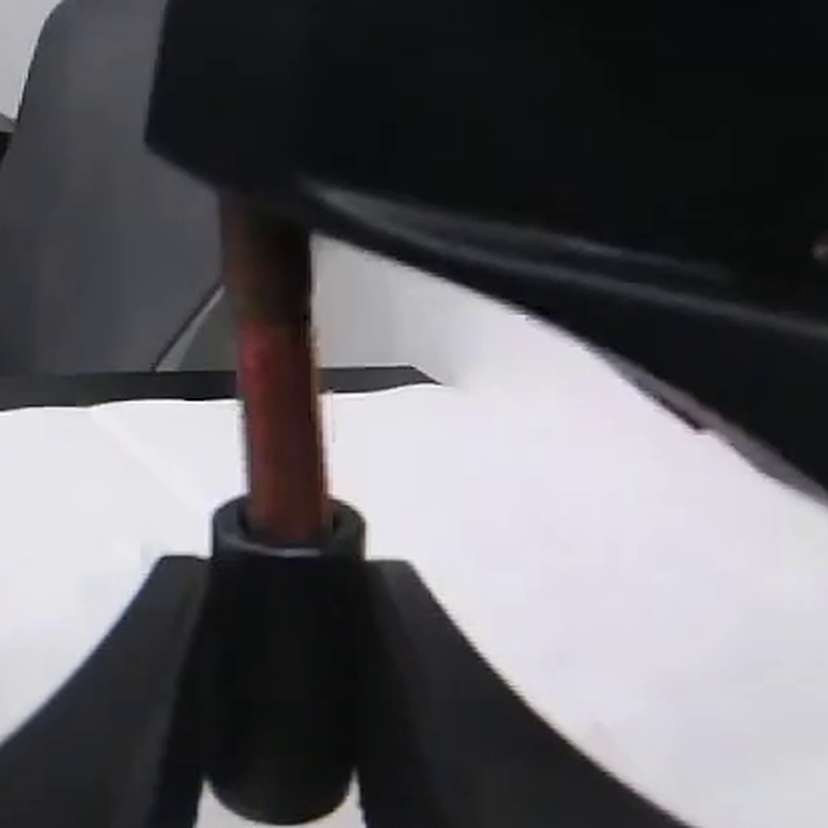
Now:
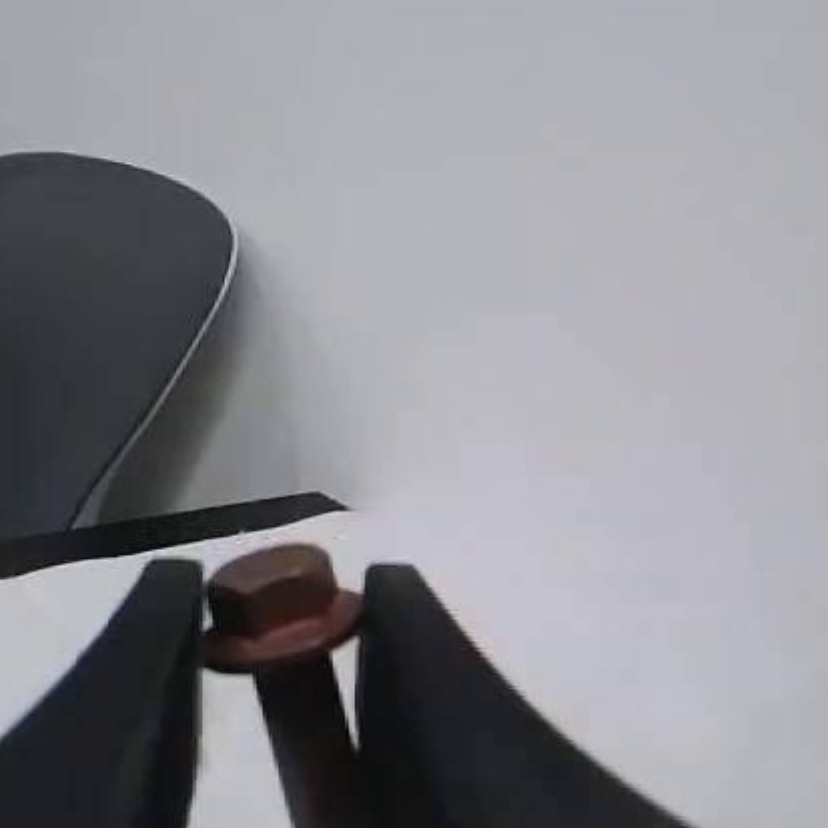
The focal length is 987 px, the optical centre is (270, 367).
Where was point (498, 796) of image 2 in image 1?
on the gripper
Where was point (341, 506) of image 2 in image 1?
[432, 380]
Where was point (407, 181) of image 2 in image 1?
hidden
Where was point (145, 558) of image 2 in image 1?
[227, 405]
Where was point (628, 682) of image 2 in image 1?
[758, 581]
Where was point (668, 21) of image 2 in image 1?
out of view
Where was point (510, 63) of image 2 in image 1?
out of view
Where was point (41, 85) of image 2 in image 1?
out of view
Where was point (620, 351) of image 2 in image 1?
hidden
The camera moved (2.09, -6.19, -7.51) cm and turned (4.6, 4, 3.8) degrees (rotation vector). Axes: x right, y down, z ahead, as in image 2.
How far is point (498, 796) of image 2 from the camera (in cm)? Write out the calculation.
Same point in image 1: it moves with the camera, so can't triangulate
Depth ≈ 7.0 cm
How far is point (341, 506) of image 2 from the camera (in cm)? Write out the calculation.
Same point in image 1: (432, 380)
Lens distortion: small
Corrected for the turn = (432, 380) rotated by (-4.6, -4, -3.8) degrees = (366, 451)
Disparity in y = 451 − 506 = -55 px
Pixels from centre = 451 − 367 = 84 px
Depth = (focal length × move down − pixels from centre × move ahead) ÷ disparity = (987 × (-6.19) − 84 × (-7.51)) ÷ (-55) = (-6109.53 − (-630.84)) ÷ (-55) = -5478.69 ÷ (-55) = 99.6 cm
